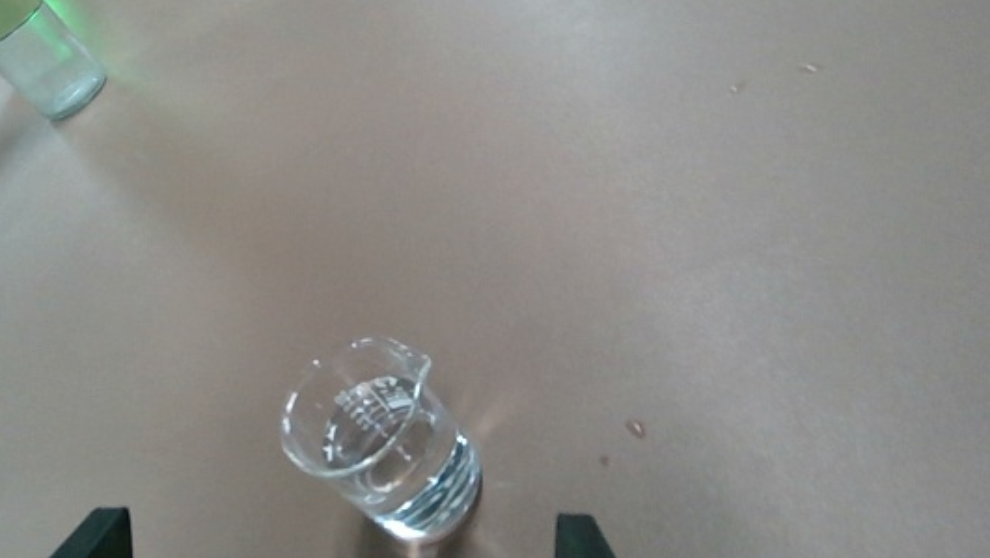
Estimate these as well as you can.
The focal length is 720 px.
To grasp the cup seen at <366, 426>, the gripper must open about 4.7 cm.
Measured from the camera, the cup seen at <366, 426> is 25.7 cm away.
